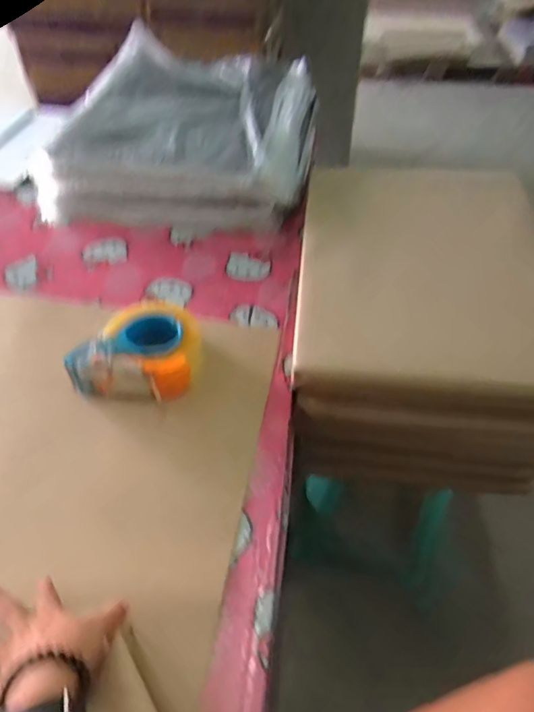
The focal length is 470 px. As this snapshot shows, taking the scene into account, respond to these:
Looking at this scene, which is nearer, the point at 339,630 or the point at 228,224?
the point at 228,224

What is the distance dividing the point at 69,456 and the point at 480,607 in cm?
115.3

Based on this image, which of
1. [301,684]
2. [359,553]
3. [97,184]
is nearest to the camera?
[97,184]

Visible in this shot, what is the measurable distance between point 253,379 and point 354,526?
79.5cm

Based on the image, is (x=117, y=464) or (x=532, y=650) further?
(x=532, y=650)

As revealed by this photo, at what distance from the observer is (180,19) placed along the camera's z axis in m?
1.617

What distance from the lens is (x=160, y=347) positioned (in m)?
0.627

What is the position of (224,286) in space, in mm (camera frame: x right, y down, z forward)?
(-70, -114, 777)

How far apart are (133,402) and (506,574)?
1.179 metres

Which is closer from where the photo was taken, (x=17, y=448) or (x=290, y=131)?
(x=17, y=448)

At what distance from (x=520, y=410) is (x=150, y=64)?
3.242 feet

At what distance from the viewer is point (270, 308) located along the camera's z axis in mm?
756

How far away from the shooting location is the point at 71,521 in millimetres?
530

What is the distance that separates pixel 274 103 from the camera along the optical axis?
0.981m

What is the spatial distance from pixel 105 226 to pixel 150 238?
3.71 inches

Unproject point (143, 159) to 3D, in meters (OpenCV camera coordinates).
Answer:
(-0.212, -0.337, 0.810)

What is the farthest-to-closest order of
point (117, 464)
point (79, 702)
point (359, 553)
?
point (359, 553) → point (117, 464) → point (79, 702)

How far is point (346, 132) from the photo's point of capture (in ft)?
6.414

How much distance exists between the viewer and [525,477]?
29.64 inches

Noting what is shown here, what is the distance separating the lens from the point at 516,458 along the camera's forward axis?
0.693 m

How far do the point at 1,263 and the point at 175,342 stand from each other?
396mm

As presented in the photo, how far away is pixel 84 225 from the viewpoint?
2.900 feet

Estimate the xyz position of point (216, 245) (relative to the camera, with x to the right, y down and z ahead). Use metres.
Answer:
(-0.091, -0.200, 0.853)
